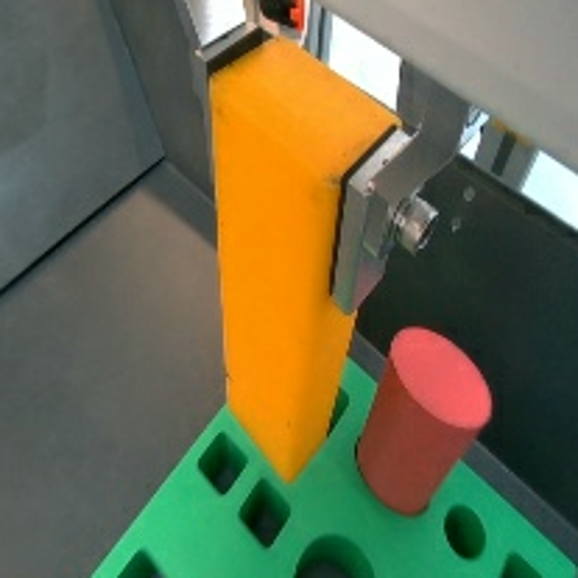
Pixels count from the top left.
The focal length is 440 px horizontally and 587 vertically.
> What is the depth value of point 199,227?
Roughly 465 mm from the viewpoint.
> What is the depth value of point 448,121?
Roughly 100 mm from the viewpoint.
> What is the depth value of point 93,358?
Roughly 384 mm from the viewpoint.
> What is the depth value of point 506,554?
Roughly 280 mm from the viewpoint.
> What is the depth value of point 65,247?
Roughly 443 mm from the viewpoint.
